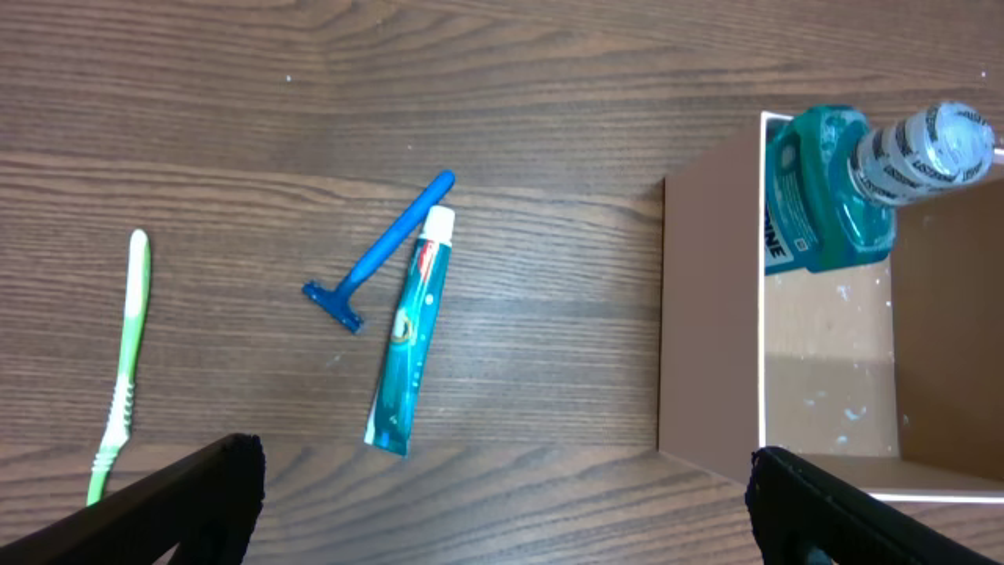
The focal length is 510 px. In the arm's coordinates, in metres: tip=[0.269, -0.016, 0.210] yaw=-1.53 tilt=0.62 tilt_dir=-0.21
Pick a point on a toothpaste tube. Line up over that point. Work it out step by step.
Toothpaste tube: at (392, 413)
Spot straight below the gripper: (436, 391)
Offset right in the picture ≈ -0.025 m
Offset up in the picture ≈ -0.011 m
Picture right, in the arm's axes = (cos(yaw), sin(yaw)) = (cos(-1.53), sin(-1.53)) = (0.041, -0.999)
Picture up, in the arm's axes = (-sin(yaw), cos(yaw)) = (0.999, 0.041)
Move = offset right × picture right + offset up × picture up = -0.025 × (0.041, -0.999) + (-0.011) × (0.999, 0.041) = (-0.012, 0.025) m
Goal = tip + move = (0.269, -0.016) + (-0.012, 0.025) = (0.257, 0.009) m
Distance to move = √((-0.012)² + 0.025²) = 0.028 m
Lined up already (within 0.02 m)? 0.028 ≥ 0.02, so no
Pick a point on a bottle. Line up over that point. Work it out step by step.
Bottle: at (849, 171)
Spot straight below the gripper: (436, 391)
Offset right in the picture ≈ 0.162 m
Offset up in the picture ≈ 0.098 m
Picture right, in the arm's axes = (cos(yaw), sin(yaw)) = (cos(-1.53), sin(-1.53)) = (0.041, -0.999)
Picture up, in the arm's axes = (-sin(yaw), cos(yaw)) = (0.999, 0.041)
Move = offset right × picture right + offset up × picture up = 0.162 × (0.041, -0.999) + 0.098 × (0.999, 0.041) = (0.105, -0.158) m
Goal = tip + move = (0.269, -0.016) + (0.105, -0.158) = (0.374, -0.174) m
Distance to move = √(0.105² + (-0.158)²) = 0.190 m
Lined up already (within 0.02 m)? 0.190 ≥ 0.02, so no
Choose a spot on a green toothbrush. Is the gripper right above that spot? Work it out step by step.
Green toothbrush: at (137, 281)
Spot straight below the gripper: (436, 391)
Offset right in the picture ≈ -0.170 m
Offset up in the picture ≈ 0.060 m
Picture right, in the arm's axes = (cos(yaw), sin(yaw)) = (cos(-1.53), sin(-1.53)) = (0.041, -0.999)
Picture up, in the arm's axes = (-sin(yaw), cos(yaw)) = (0.999, 0.041)
Move = offset right × picture right + offset up × picture up = -0.170 × (0.041, -0.999) + 0.060 × (0.999, 0.041) = (0.053, 0.172) m
Goal = tip + move = (0.269, -0.016) + (0.053, 0.172) = (0.322, 0.156) m
Distance to move = √(0.053² + 0.172²) = 0.180 m
Lined up (within 0.02 m)? 0.180 ≥ 0.02, so no
